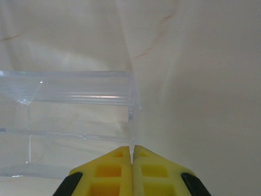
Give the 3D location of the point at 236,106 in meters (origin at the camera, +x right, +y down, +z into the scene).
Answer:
(0.082, 0.007, 0.121)

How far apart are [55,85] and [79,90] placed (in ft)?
0.091

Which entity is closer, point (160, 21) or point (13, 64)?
point (160, 21)

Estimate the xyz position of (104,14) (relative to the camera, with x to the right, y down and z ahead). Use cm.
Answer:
(-2.2, -7.5, 14.2)

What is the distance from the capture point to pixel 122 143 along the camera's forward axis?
0.147m

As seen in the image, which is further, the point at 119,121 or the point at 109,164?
the point at 119,121

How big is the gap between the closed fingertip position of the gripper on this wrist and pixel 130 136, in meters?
0.052

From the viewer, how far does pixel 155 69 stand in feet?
0.441

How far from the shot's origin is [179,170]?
6.5cm

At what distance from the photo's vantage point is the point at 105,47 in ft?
0.473

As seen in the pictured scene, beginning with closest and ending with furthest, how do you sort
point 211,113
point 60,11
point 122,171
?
point 122,171 → point 211,113 → point 60,11

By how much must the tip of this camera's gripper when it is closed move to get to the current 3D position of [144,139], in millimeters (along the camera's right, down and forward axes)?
(11, 3, 48)

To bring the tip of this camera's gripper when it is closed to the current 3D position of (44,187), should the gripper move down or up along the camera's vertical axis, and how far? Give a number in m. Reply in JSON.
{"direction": "down", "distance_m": 0.064}

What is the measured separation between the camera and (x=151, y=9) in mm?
131

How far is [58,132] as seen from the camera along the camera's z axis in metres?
0.163

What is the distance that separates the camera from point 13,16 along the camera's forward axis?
0.167 m

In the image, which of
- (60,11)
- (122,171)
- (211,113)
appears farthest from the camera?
(60,11)

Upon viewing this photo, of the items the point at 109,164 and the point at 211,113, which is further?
the point at 211,113

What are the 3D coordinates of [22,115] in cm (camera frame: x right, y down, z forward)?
(-11.6, 1.9, 17.2)

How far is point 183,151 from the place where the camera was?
0.438 ft

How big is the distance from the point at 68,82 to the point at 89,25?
0.056 m

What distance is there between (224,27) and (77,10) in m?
0.126

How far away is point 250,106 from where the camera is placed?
0.119 m

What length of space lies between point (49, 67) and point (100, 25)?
6.7 cm

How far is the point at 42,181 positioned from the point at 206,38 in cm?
21.2

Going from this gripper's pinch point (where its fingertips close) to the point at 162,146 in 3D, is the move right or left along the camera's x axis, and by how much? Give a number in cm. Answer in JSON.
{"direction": "right", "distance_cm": 2.7}

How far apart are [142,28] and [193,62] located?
2.00 inches
